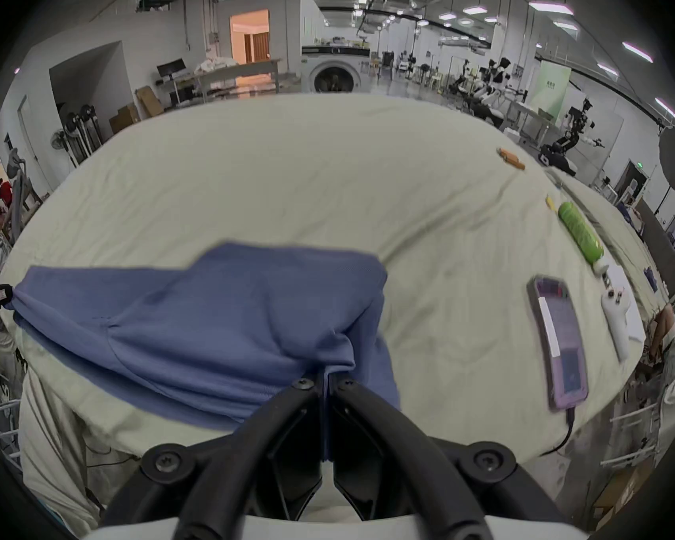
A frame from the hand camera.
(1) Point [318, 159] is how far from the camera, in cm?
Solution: 35.3 cm.
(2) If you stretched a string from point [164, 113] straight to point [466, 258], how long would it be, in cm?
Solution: 623.7 cm.
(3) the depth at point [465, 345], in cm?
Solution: 18.3 cm.
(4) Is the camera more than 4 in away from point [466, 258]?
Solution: Yep.
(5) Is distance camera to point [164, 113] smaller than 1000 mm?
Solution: Nope.
